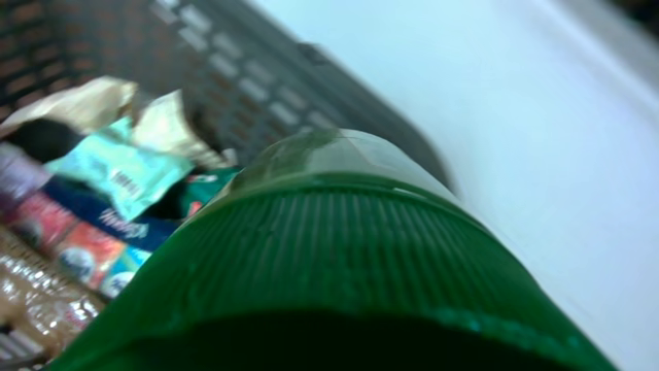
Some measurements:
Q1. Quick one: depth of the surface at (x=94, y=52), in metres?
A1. approx. 0.357 m

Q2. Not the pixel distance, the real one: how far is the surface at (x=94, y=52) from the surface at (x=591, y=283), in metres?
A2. approx. 0.631 m

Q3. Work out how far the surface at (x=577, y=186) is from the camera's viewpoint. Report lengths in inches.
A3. approx. 13.5 in

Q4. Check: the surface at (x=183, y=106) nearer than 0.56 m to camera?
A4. yes

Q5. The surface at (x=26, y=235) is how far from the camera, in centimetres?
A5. approx. 28.0 cm

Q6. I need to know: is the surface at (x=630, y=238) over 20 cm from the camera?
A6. yes

